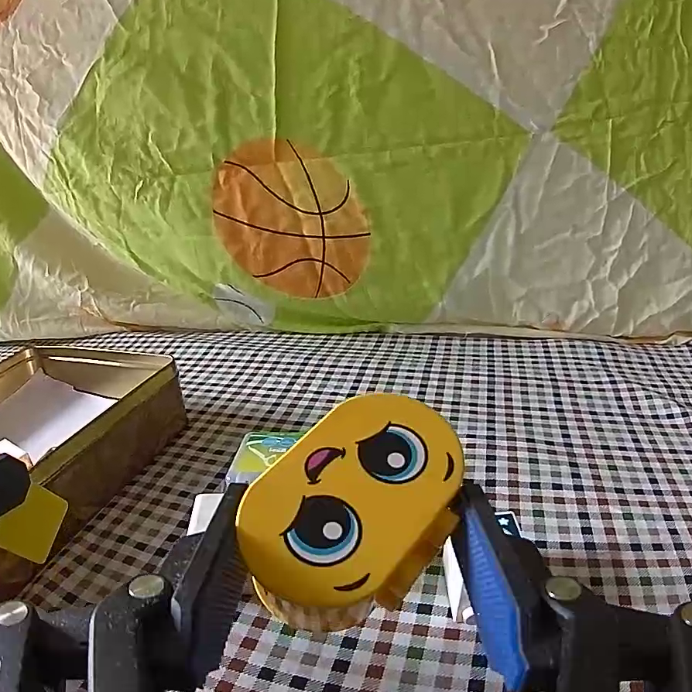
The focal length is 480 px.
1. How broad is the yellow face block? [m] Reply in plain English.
Close to 0.042 m.
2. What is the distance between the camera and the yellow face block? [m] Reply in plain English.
0.101 m from the camera.
